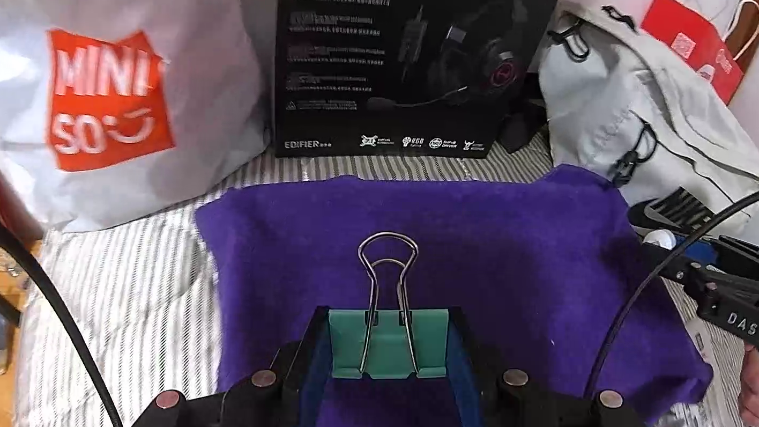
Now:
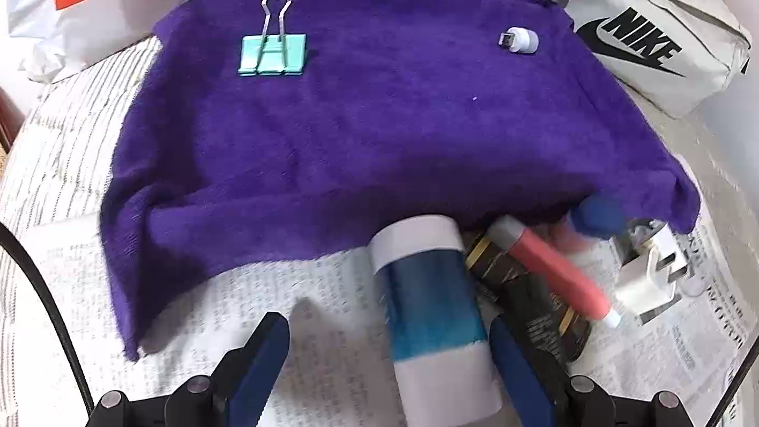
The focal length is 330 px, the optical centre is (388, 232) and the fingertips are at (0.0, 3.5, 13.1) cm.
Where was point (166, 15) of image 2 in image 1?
[208, 200]
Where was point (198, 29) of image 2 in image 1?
[260, 245]
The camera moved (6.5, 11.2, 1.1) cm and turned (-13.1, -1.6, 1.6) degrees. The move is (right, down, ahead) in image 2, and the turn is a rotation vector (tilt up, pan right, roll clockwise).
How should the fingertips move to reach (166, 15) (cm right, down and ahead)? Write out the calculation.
In image 1: (208, 200)
Lens distortion: too large to triangulate
Estimated depth ≈ 16.8 cm
Right of the camera ≈ -17.1 cm
Down from the camera ≈ -16.6 cm
From the fingertips = (right, down, depth) - fingertips = (-17.1, -16.6, 16.8) - (0.0, 3.5, 13.1) = (-17.1, -20.1, 3.7) cm
Is that point where the fingertips would close? no
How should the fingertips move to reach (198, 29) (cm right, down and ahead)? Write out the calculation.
In image 1: (260, 245)
Lens distortion: too large to triangulate
Estimated depth ≈ 17.0 cm
Right of the camera ≈ -13.4 cm
Down from the camera ≈ -14.3 cm
From the fingertips = (right, down, depth) - fingertips = (-13.4, -14.3, 17.0) - (0.0, 3.5, 13.1) = (-13.4, -17.8, 3.9) cm
Is that point where the fingertips would close? no
